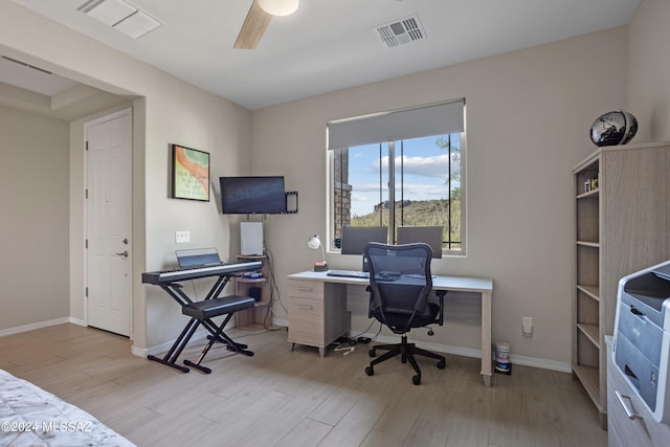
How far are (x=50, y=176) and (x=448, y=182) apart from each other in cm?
464

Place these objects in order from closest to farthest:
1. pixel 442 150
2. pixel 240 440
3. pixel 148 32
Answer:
pixel 240 440 → pixel 148 32 → pixel 442 150

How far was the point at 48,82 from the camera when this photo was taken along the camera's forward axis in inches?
136

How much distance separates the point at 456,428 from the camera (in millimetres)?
1971

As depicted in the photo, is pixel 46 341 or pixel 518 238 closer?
pixel 518 238

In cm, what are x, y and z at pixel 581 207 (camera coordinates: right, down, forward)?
(192, -12, 261)

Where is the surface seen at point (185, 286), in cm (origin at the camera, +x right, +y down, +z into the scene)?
(-155, 65, 349)

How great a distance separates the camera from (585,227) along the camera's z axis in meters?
2.58

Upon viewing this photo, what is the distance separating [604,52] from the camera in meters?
2.61

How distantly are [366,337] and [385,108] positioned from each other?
240 cm

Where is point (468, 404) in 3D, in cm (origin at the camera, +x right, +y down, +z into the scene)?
(89, 121, 223)

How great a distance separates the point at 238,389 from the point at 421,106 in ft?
9.74

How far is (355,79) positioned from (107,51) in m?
2.21

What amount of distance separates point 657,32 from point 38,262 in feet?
19.9

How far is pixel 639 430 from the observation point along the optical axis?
45.4 inches

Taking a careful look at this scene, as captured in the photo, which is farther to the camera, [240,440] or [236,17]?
[236,17]

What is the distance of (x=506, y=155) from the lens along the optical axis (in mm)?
2949

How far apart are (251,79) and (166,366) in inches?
112

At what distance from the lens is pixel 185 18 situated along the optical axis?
8.10ft

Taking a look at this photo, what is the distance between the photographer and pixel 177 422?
6.68 feet

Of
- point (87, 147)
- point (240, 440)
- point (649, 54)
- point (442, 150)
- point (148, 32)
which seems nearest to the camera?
point (240, 440)

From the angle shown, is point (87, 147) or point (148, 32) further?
point (87, 147)

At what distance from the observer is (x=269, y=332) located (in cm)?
381
